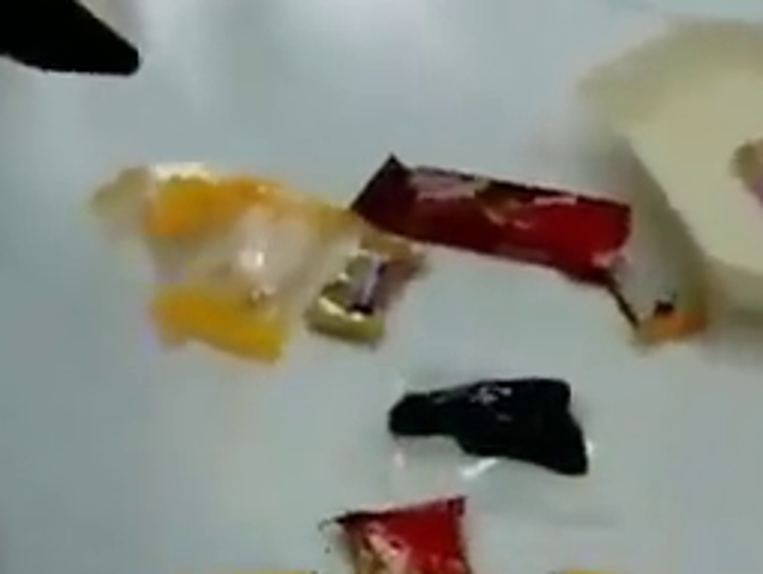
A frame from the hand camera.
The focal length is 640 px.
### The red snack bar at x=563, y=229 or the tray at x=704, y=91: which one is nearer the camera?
red snack bar

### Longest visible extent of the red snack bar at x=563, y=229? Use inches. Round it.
4

